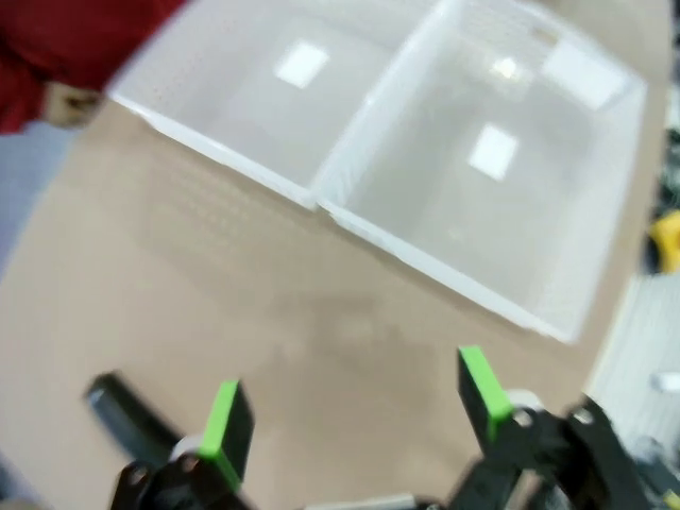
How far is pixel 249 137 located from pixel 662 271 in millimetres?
585

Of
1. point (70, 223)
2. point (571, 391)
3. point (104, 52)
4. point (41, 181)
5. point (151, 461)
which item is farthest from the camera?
point (41, 181)

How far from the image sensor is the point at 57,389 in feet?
0.988

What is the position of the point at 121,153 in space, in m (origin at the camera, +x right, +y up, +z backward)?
(-0.225, 0.110, -0.341)

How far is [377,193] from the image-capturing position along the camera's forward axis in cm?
33.0

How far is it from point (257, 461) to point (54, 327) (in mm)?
243

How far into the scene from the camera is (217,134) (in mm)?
341

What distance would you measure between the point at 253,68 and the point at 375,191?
183 millimetres

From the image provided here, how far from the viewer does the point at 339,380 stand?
0.308 metres

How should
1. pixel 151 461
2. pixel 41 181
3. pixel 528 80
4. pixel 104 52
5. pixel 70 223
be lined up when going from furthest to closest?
pixel 41 181
pixel 104 52
pixel 528 80
pixel 70 223
pixel 151 461

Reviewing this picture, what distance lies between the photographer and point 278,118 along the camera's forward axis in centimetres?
34.3

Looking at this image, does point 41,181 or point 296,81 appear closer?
point 296,81

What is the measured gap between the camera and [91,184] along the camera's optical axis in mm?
336

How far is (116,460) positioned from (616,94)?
62.9 centimetres

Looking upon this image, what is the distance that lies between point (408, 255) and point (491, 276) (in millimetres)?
112

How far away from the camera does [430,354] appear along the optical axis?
0.311 meters

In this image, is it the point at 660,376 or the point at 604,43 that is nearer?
the point at 604,43

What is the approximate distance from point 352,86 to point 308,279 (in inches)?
7.52

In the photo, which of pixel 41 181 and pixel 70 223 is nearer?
pixel 70 223

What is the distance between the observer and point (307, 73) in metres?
0.352

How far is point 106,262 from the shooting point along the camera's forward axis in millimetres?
322

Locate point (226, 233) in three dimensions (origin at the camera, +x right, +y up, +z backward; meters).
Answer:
(-0.100, 0.024, -0.327)

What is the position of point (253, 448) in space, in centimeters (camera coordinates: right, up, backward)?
(-7.5, -16.1, -29.8)
